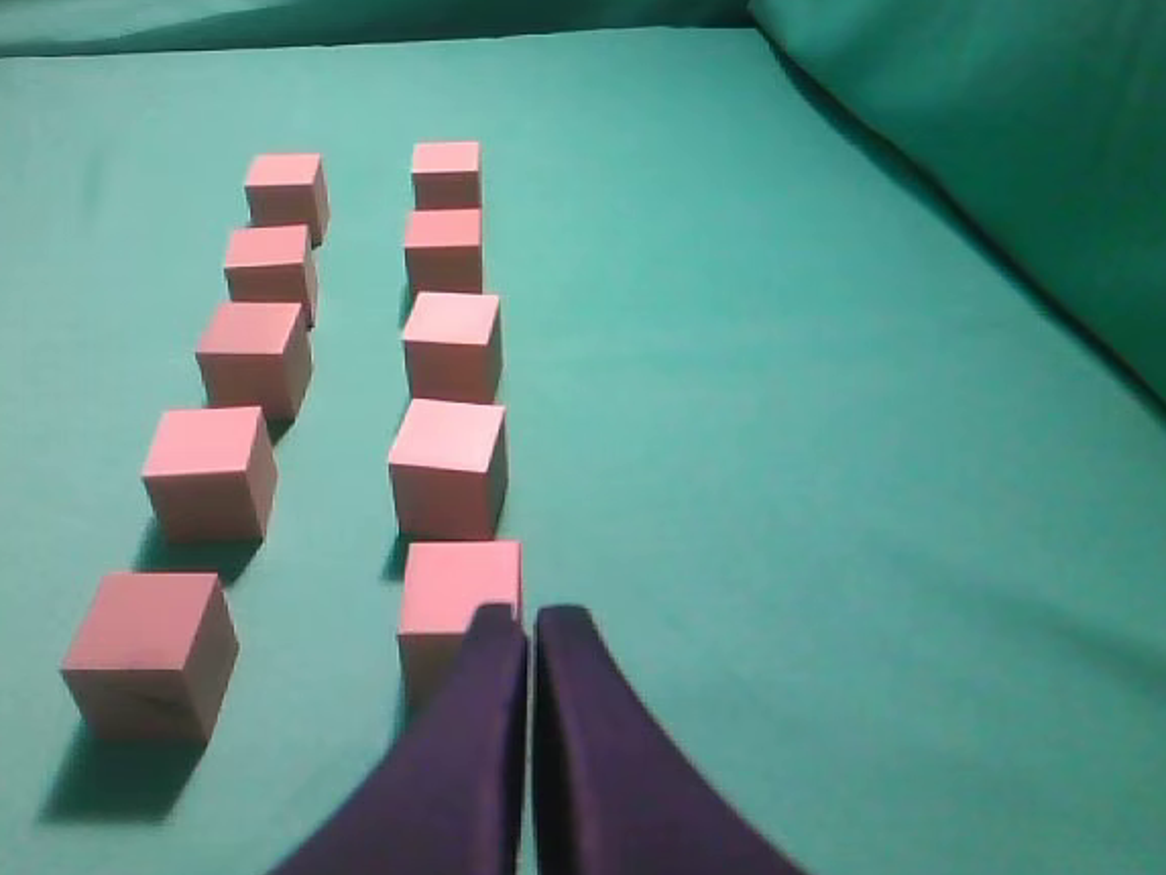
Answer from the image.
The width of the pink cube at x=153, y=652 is 41 millimeters.
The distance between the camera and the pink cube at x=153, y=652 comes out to 233 millimeters.
